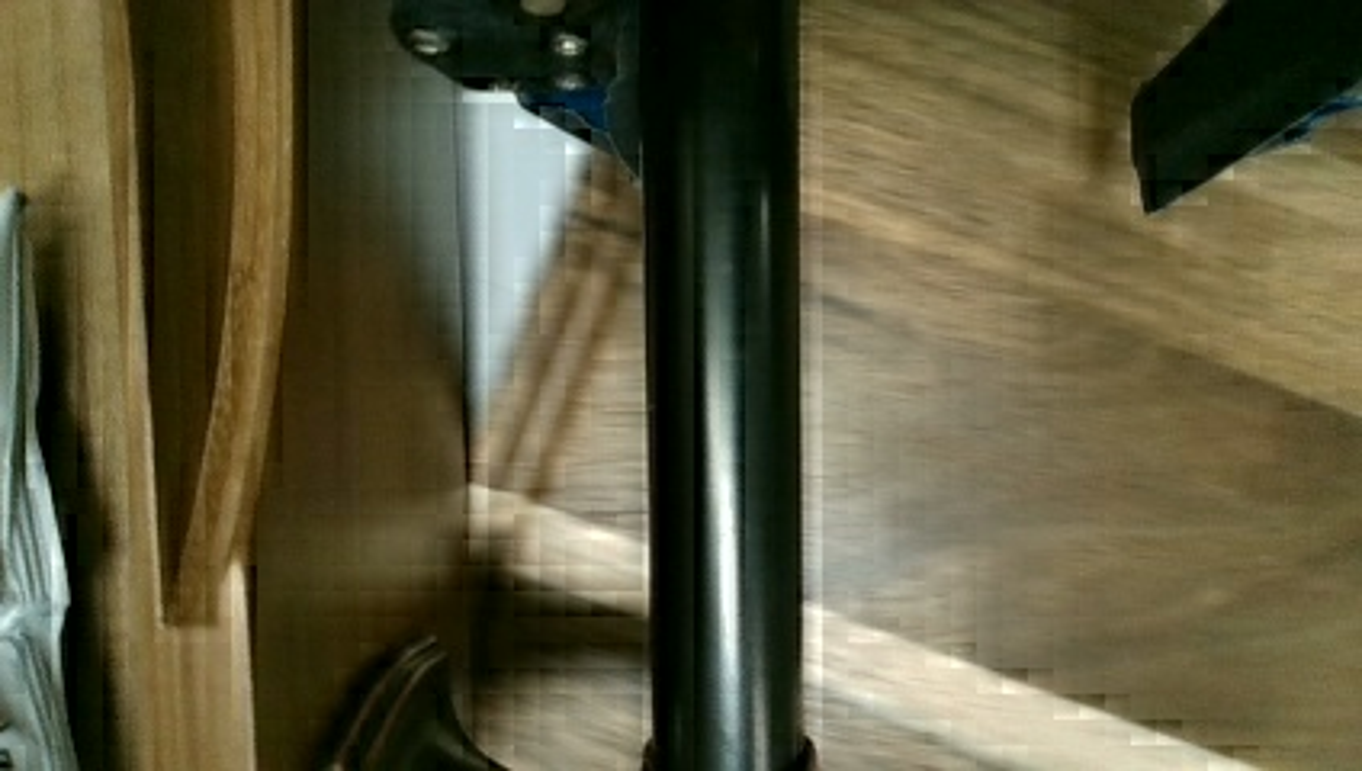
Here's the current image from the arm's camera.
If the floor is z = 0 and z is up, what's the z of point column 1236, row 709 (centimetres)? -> 0.0
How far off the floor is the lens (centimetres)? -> 20.0
